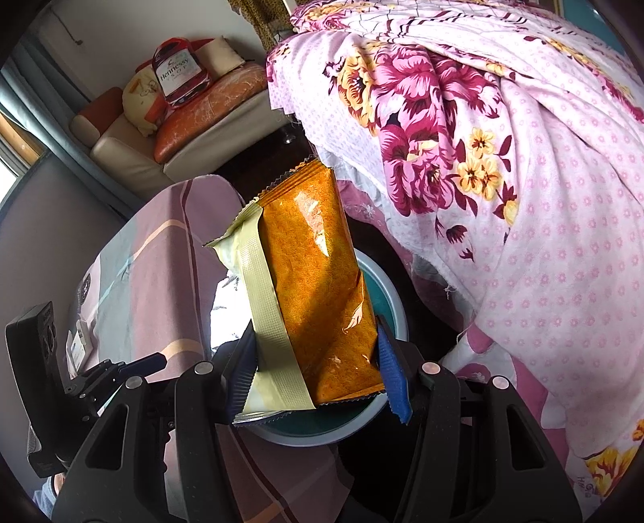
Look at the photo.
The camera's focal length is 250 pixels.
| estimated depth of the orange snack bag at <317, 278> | 0.106 m |
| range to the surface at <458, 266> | 0.191 m |
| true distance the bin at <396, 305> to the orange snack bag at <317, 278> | 0.146 m |
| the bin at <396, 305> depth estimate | 0.226 m |
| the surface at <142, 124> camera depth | 0.931 m |
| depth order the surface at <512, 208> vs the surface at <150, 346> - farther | the surface at <150, 346> |
